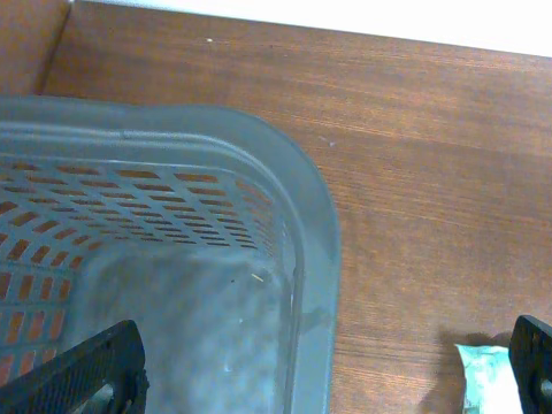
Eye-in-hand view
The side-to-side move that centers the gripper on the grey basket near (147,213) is 14.9 centimetres left.
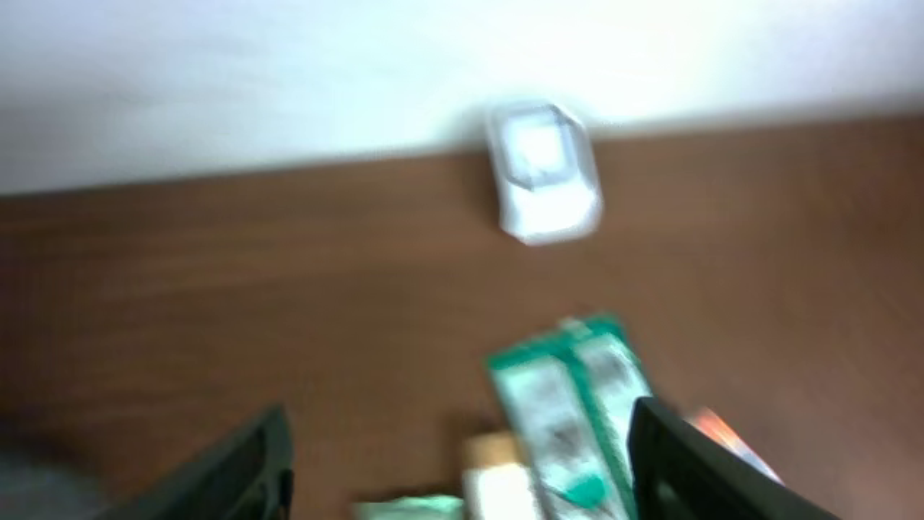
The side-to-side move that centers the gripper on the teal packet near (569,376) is 10.2 centimetres right.
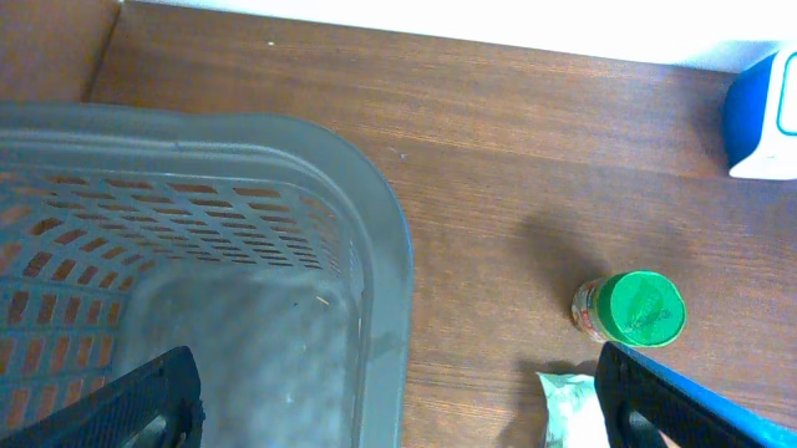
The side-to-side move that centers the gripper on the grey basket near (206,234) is 15.2 centimetres left.
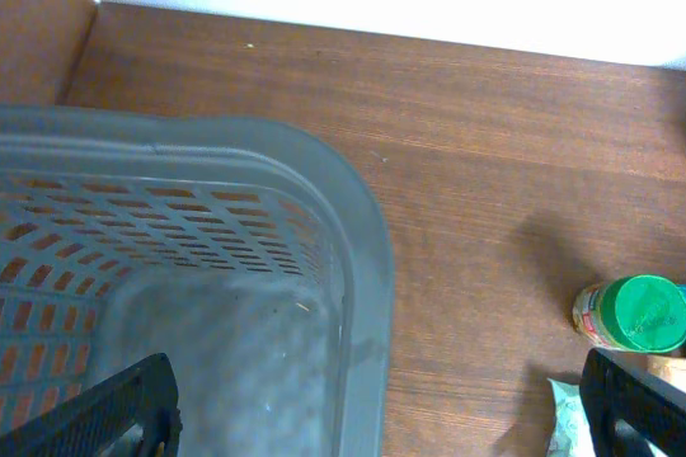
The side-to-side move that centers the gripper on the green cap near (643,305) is 22.8 centimetres right.
